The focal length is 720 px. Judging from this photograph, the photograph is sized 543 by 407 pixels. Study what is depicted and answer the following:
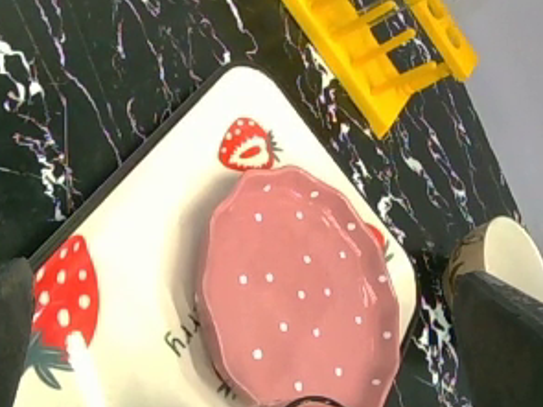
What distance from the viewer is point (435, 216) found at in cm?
71.5

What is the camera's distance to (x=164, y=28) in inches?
20.91

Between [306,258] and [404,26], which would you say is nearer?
[306,258]

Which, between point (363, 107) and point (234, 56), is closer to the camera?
point (234, 56)

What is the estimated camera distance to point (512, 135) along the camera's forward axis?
0.911 meters

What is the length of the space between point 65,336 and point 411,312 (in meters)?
0.316

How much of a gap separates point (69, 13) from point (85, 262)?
17.2cm

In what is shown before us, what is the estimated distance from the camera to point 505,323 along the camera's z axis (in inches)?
4.84

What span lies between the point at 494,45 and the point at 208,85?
0.509 metres

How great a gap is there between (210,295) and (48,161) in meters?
0.132

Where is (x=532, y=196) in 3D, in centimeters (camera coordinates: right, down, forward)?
(33.0, -1.0, 91.3)

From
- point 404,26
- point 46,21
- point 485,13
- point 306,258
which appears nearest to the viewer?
point 46,21

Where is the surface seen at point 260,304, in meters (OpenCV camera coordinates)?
(-0.008, 0.069, 0.493)

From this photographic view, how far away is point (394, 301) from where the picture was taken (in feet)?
1.886

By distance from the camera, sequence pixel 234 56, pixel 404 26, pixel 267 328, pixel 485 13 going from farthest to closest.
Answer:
pixel 485 13
pixel 404 26
pixel 234 56
pixel 267 328

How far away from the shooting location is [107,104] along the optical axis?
18.62 inches

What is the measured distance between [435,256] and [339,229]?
0.519ft

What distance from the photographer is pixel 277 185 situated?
21.10 inches

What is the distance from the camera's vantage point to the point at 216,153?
52.1cm

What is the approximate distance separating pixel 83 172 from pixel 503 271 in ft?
1.326

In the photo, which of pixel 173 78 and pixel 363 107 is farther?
pixel 363 107

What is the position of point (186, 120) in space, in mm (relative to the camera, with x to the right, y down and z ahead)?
(-59, -58, 500)

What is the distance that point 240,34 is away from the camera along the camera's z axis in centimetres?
59.3
